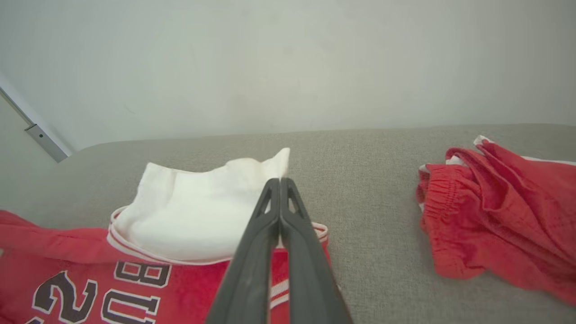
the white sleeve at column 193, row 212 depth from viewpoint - 0.138 m.
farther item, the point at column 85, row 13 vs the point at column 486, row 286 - The point at column 85, row 13.
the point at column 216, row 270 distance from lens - 0.186 m.
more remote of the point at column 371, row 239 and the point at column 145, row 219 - The point at column 371, row 239.
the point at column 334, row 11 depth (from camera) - 0.363 m.
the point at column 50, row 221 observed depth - 0.308 m.
